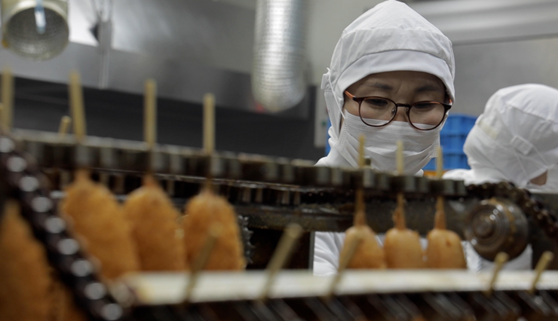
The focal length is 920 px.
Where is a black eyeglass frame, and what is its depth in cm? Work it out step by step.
Pixel: (397, 105)
Endpoints: (344, 93), (446, 114)
Span in pixels = √((446 - 344)² + (114 - 93)²) = 104 px
Real span ≈ 14.1 cm
Depth = focal length · real span / span in pixels = 920 · 14.1 / 104 = 124.7 cm
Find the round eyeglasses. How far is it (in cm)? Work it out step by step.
Pixel: (389, 111)
Endpoints: (344, 93), (445, 116)
Span in pixels = √((445 - 344)² + (116 - 93)²) = 104 px
Real span ≈ 13.8 cm
Depth = focal length · real span / span in pixels = 920 · 13.8 / 104 = 122.1 cm
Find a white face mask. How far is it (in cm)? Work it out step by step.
Pixel: (387, 144)
Endpoints: (339, 139), (435, 149)
Span in pixels = √((435 - 339)² + (149 - 139)²) = 97 px
Real span ≈ 13.1 cm
Depth = focal length · real span / span in pixels = 920 · 13.1 / 97 = 124.2 cm
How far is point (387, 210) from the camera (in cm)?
95.9
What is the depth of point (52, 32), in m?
1.708
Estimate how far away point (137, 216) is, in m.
0.786
